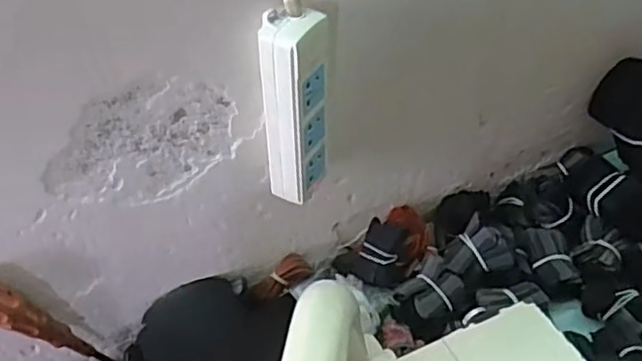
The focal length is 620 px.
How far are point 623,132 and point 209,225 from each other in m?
0.488

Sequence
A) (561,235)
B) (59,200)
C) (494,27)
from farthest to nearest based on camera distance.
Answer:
(561,235) > (494,27) > (59,200)

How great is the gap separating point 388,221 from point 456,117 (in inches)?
5.39

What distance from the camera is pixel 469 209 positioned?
29.05 inches

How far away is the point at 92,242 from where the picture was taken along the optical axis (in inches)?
21.27

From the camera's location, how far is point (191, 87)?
0.488m

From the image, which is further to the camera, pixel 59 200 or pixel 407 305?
pixel 407 305

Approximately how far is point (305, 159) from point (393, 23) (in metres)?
0.140

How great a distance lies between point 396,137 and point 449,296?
0.588 feet

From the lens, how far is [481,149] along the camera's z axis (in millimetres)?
717

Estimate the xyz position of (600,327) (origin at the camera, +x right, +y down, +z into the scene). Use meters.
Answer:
(0.290, 0.153, 0.666)

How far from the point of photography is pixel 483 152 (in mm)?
723

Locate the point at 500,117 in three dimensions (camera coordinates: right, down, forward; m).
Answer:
(0.196, -0.070, 0.690)

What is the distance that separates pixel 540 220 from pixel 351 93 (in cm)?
30.6

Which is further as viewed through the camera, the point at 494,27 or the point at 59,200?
the point at 494,27

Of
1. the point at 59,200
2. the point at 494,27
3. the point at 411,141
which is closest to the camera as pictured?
the point at 59,200

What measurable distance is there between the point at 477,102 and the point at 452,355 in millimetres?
272

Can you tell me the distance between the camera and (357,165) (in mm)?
628

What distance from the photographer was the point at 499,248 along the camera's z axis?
0.692 meters

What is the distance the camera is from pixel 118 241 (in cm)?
55.6

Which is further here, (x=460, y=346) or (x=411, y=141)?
(x=411, y=141)

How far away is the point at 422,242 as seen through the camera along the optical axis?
70.4 centimetres

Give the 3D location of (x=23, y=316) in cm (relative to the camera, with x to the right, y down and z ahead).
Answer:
(-25.2, 11.6, 51.9)
